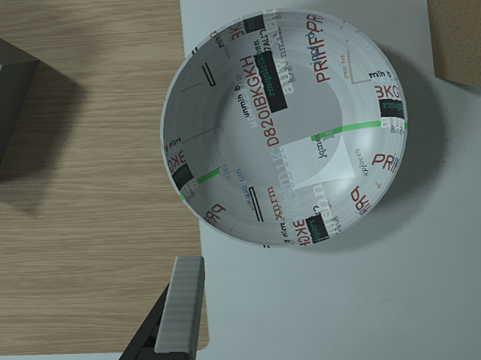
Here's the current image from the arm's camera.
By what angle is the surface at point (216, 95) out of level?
29 degrees
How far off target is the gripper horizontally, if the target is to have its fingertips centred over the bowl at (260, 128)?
0.4 centimeters
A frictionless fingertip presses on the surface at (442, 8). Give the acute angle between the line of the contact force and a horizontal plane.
0 degrees
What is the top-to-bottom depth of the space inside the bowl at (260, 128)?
3.1 centimeters
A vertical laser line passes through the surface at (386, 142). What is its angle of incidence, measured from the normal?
58 degrees
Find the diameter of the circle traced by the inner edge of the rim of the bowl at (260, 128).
13.2 centimeters
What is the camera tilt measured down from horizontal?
69 degrees
